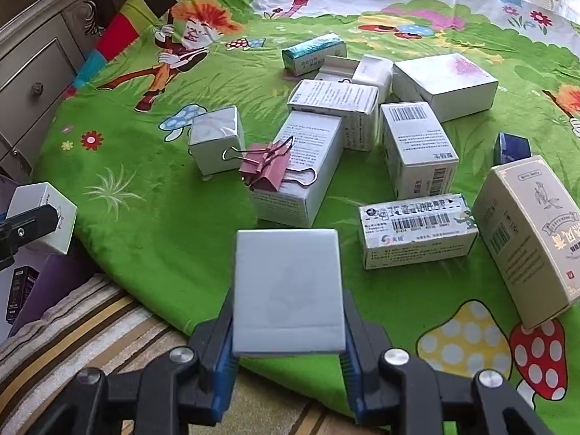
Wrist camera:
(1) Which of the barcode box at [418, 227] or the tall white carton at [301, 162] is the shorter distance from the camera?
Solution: The barcode box.
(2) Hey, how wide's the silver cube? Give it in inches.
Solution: 1.7 inches.
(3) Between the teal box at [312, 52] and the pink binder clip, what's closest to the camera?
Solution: The pink binder clip.
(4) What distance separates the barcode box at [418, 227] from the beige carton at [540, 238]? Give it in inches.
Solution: 3.0 inches.
